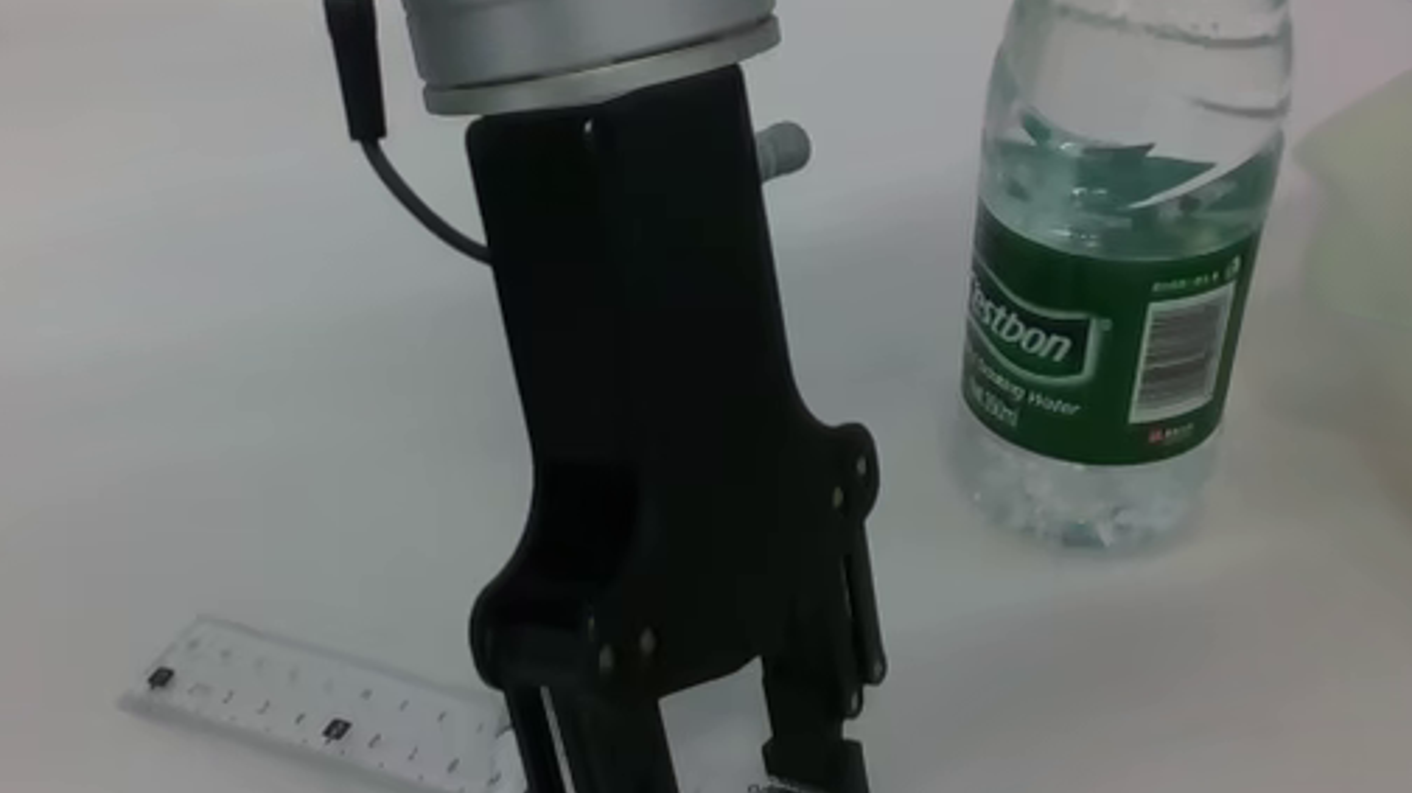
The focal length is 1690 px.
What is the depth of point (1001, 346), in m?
0.38
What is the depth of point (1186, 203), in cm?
33.8
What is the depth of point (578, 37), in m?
0.23
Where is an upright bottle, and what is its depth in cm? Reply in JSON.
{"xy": [1116, 189], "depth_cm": 33.9}
